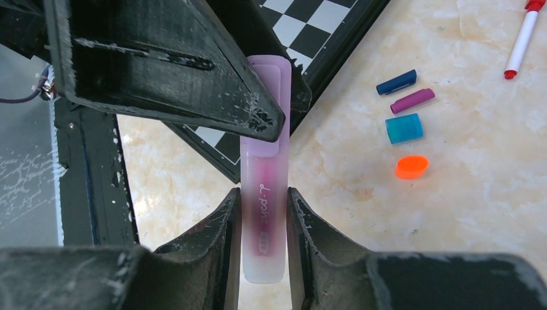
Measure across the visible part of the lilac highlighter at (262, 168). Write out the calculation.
True size ≈ 2.3 cm
Opposite edges: (240, 168), (287, 170)
Size in pixels = sqrt((287 - 240)^2 + (170 - 168)^2) = 47 px
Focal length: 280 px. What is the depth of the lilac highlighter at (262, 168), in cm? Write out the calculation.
Distance from the camera = focal length * true size / size in pixels = 280 * 2.3 / 47 = 13.7 cm
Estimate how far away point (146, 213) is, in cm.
36.7
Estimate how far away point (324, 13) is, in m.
0.316
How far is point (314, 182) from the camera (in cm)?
30.5
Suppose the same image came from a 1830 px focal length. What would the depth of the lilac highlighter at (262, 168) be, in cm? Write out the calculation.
Distance from the camera = focal length * true size / size in pixels = 1830 * 2.3 / 47 = 89.6 cm
